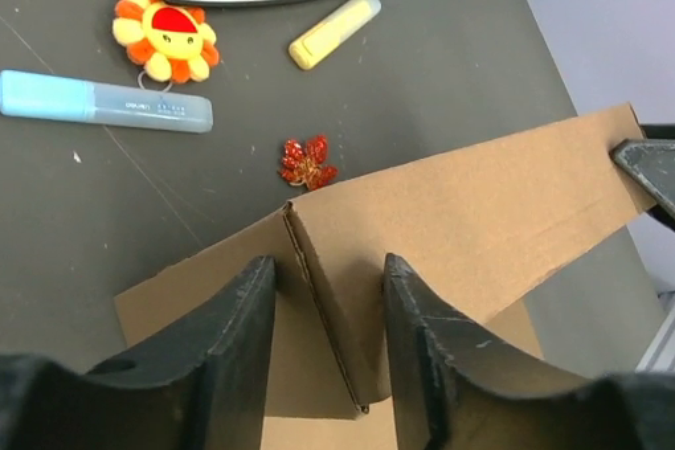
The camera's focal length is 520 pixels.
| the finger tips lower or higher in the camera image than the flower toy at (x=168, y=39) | lower |
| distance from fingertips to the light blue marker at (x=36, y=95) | 203 mm |
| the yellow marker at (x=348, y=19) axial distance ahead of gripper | 307 mm |
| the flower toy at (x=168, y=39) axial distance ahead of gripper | 196 mm |
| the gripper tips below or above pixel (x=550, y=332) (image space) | above |
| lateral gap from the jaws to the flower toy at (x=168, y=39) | left 98 mm |
